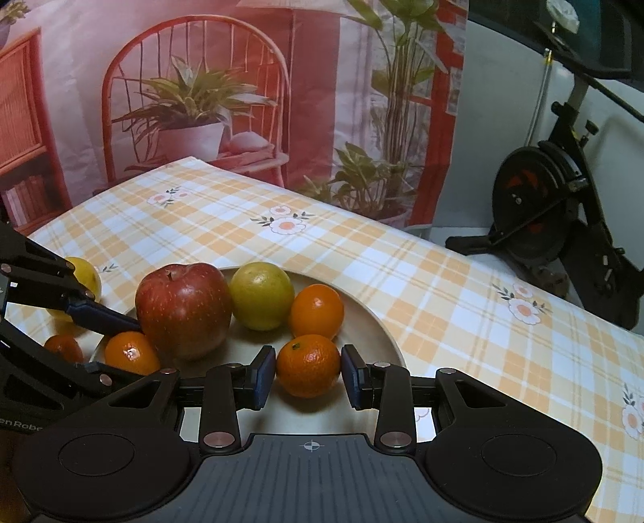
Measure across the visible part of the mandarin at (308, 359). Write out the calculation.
Physical span: about 3.1 cm
Edge pixels: (308, 334), (308, 398)
Apparent span = 398 - 334 = 64 px
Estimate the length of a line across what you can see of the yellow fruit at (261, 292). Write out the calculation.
Physical span: about 4.6 cm
Edge pixels: (257, 262), (268, 330)
Apparent span = sqrt((268 - 257)^2 + (330 - 262)^2) = 69 px
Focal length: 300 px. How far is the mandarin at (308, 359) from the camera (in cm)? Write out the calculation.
Depth = focal length * physical span / apparent span = 300 * 3.1 / 64 = 14.5 cm
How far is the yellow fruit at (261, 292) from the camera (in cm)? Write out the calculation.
Depth = focal length * physical span / apparent span = 300 * 4.6 / 69 = 20.0 cm
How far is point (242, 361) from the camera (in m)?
0.189
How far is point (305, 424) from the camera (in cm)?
15.7
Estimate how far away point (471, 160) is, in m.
1.127
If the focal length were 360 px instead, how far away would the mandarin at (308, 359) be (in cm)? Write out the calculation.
Depth = focal length * physical span / apparent span = 360 * 3.1 / 64 = 17.4 cm
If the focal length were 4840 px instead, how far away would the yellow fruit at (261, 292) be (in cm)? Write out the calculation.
Depth = focal length * physical span / apparent span = 4840 * 4.6 / 69 = 322.7 cm
